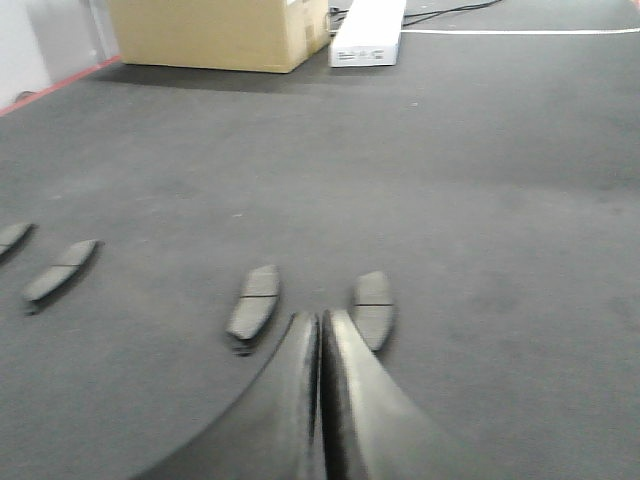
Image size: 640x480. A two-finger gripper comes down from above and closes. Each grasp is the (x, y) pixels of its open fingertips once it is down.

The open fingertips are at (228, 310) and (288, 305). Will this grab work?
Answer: Yes

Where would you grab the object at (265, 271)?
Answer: [[231, 304], [287, 305]]

